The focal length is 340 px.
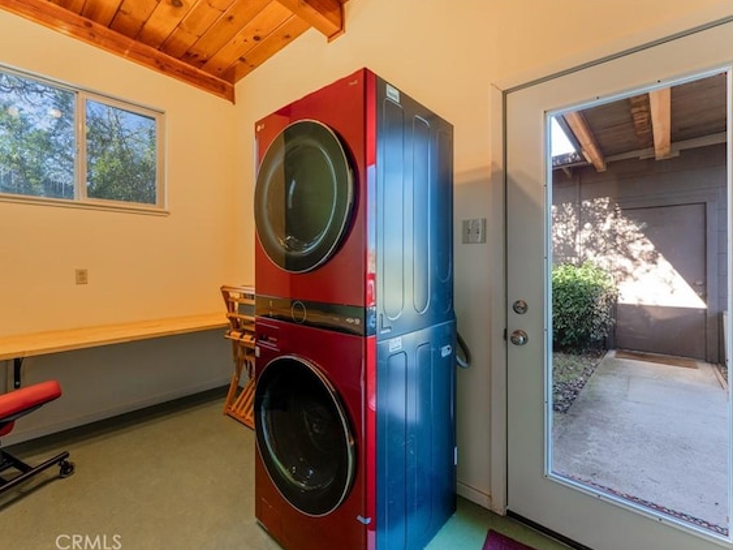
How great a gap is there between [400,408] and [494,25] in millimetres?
1854

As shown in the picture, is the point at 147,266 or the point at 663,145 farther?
the point at 147,266

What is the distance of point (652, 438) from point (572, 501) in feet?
1.42

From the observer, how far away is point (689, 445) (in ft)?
4.42

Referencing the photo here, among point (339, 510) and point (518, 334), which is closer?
point (339, 510)

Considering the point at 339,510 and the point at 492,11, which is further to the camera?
the point at 492,11

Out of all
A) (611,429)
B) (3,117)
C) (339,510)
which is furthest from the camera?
(3,117)

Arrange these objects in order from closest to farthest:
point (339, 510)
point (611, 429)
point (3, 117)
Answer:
point (339, 510) < point (611, 429) < point (3, 117)

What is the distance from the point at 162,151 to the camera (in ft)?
9.89

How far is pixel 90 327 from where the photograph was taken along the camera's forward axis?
257 centimetres

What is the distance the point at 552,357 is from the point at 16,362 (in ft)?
10.3

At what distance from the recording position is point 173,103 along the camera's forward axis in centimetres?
303

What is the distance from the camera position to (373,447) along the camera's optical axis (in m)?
1.17

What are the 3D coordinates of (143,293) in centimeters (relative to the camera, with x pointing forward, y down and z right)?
(287, 16, -193)

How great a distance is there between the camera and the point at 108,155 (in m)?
2.73

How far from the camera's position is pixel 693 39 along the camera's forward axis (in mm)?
1270

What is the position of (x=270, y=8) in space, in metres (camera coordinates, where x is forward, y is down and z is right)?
(2.42, -1.91, -0.70)

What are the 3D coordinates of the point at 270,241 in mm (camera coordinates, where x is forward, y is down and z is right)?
(1473, -146, -424)

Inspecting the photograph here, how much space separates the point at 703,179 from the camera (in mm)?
1300

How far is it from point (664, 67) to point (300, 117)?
1384 millimetres

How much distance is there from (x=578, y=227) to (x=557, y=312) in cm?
39

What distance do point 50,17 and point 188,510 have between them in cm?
342

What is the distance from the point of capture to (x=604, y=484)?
1.50 m
